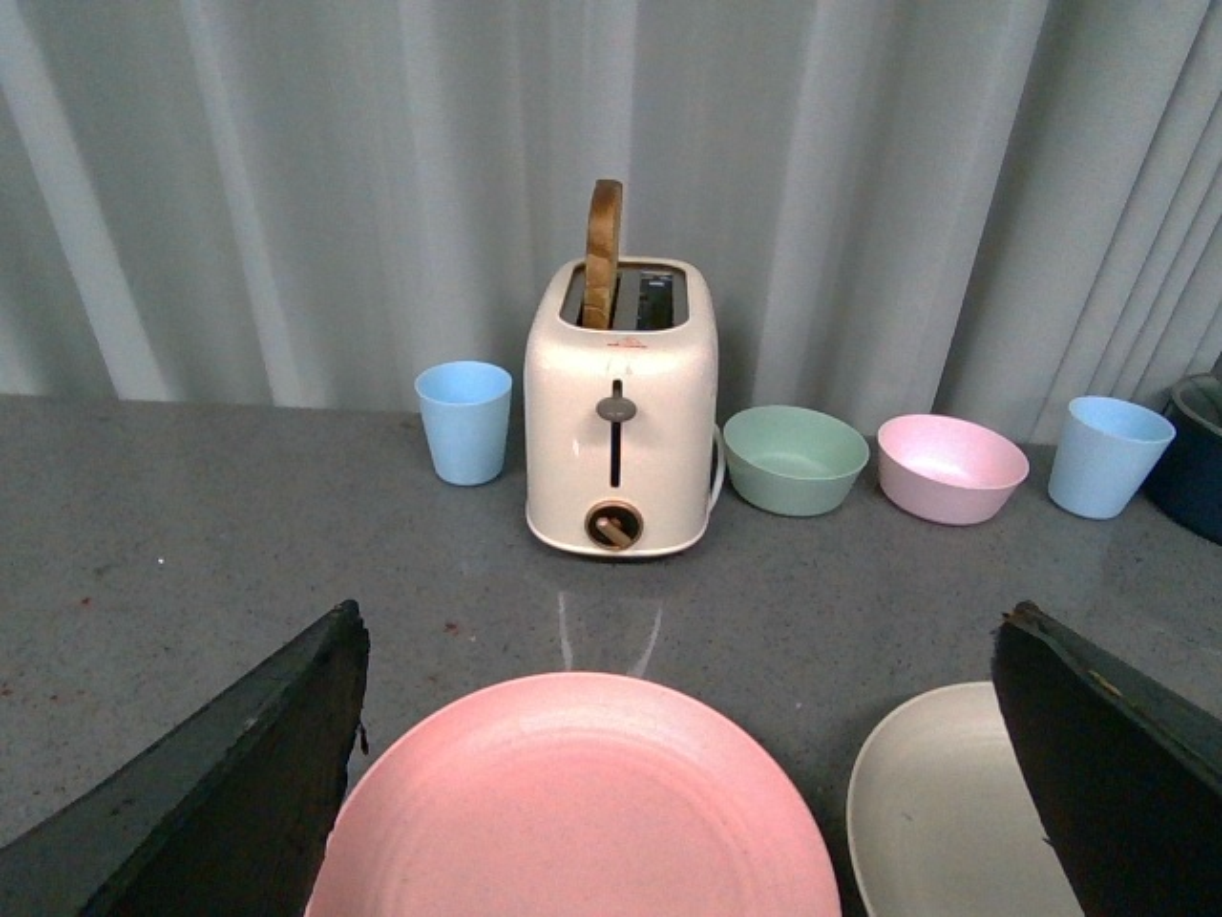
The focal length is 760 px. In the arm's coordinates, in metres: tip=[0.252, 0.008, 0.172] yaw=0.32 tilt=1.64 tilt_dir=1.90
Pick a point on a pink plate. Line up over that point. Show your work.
Pink plate: pixel (575, 805)
Where the gripper would land: below the image
Offset right in the image ≈ -0.020 m
Offset up in the image ≈ 0.193 m
Image right, in the arm's axes = (cos(yaw), sin(yaw)) = (cos(0.32), sin(0.32)) = (0.949, 0.315)
Image up, in the arm's axes = (-sin(yaw), cos(yaw)) = (-0.315, 0.949)
Move = offset right · image right + offset up · image up = -0.020 · (0.949, 0.315) + 0.193 · (-0.315, 0.949) = (-0.080, 0.177) m
Target = tip + move = (0.252, 0.008) + (-0.080, 0.177) = (0.172, 0.185) m
Distance to move = √((-0.080)² + 0.177²) = 0.194 m
Lined up before the move (within 0.02 m)? 0.194 ≥ 0.02, so no
